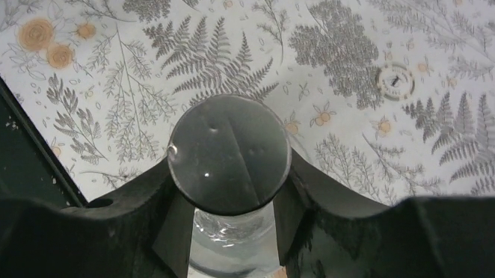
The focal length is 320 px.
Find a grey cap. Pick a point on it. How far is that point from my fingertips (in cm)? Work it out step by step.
Where the fingertips would meet: at (233, 143), depth ≈ 14.9 cm
Grey cap: at (229, 154), depth ≈ 8.9 cm
Forward = object depth − fingertip depth = 8.9 − 14.9 = -6.0 cm
Right of the fingertips ≈ -0.1 cm
Down from the fingertips ≈ -0.4 cm
Total distance = √(forward² + right² + down²) = √((-6.0)² + (-0.1)² + (-0.4)²) = 6.0 cm
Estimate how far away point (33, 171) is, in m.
0.31
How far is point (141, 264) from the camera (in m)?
0.06
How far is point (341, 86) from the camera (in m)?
0.34
